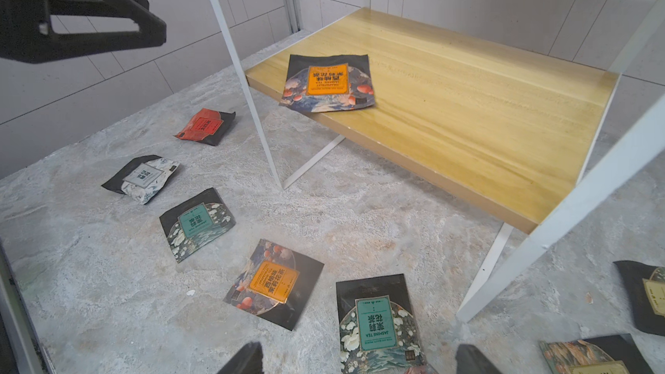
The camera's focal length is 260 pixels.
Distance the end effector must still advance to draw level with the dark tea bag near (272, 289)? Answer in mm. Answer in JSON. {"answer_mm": 168}
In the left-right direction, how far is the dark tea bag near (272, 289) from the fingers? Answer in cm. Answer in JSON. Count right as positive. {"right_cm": -10}
